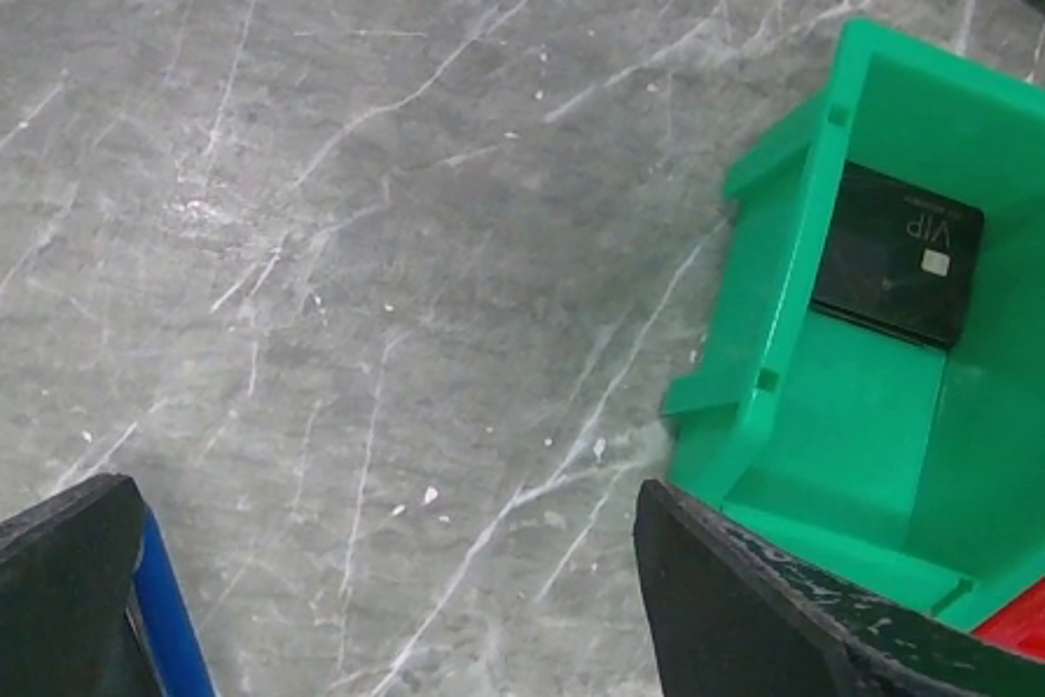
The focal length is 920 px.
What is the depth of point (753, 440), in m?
0.276
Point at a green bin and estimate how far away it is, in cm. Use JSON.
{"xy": [919, 471], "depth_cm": 35.9}
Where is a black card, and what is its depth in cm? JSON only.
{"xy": [898, 260], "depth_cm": 36.0}
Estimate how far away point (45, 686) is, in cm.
11.8
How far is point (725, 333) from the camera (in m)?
0.323
